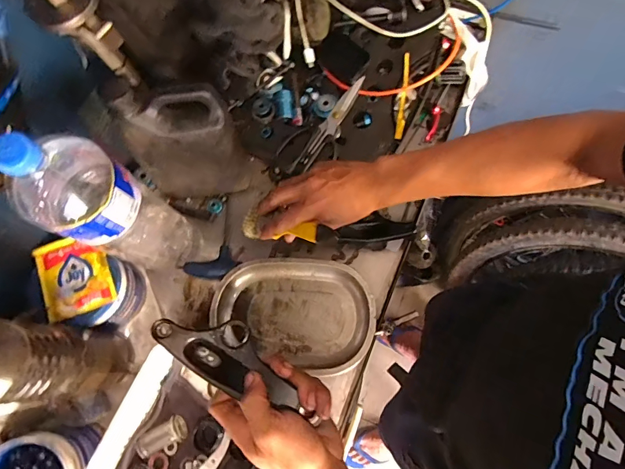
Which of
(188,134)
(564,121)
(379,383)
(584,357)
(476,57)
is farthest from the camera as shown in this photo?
(379,383)

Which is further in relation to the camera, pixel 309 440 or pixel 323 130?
pixel 323 130

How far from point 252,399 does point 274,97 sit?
16.71 inches

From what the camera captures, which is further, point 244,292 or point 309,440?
point 244,292

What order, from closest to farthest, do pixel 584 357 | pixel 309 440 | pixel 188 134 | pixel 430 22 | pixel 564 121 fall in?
pixel 584 357
pixel 309 440
pixel 564 121
pixel 188 134
pixel 430 22

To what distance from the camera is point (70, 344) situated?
1.461 feet

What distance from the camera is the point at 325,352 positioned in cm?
55.3

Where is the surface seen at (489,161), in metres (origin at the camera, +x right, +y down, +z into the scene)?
(0.190, -0.078, 0.416)

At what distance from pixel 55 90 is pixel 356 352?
47.3cm

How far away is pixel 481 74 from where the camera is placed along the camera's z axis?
2.099 ft

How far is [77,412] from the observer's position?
0.539 metres

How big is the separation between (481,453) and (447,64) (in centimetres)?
52.7

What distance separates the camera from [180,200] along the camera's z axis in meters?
0.626

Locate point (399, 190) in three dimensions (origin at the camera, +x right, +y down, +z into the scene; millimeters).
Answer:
(100, -51, 457)

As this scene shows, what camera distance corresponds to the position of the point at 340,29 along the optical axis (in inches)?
23.94

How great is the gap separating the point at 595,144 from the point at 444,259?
0.875m

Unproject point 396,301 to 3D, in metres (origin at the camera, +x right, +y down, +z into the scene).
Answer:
(0.306, 0.244, 1.431)

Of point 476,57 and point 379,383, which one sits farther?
point 379,383

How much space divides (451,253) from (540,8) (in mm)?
693

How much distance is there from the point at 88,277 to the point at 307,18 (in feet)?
1.480

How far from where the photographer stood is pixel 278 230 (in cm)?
48.5

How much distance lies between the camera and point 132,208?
0.420 metres

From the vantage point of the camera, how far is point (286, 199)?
1.544 feet
